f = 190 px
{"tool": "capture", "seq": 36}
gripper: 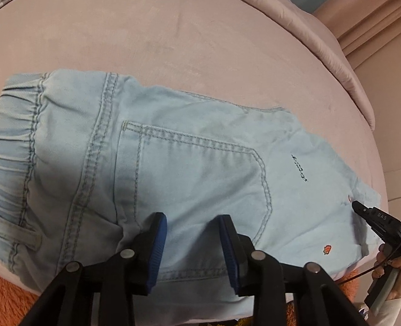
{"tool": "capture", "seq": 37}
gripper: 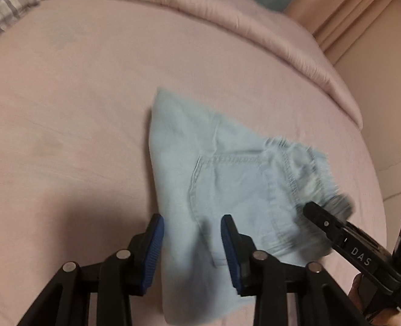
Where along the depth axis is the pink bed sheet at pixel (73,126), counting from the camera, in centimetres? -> 15.8 cm
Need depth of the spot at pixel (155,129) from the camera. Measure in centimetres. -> 16.4 cm
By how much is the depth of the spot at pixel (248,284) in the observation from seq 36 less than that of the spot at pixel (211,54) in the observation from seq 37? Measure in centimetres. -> 24.9 cm
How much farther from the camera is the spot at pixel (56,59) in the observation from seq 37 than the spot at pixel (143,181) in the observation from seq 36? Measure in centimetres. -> 6.7 cm
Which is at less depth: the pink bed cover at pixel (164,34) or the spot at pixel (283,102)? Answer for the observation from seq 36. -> The pink bed cover at pixel (164,34)
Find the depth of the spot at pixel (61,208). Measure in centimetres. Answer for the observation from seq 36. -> 8.7 cm
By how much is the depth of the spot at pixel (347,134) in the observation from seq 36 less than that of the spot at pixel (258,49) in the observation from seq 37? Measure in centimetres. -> 8.5 cm
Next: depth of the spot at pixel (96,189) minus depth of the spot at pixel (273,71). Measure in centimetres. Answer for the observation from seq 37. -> -23.4 cm
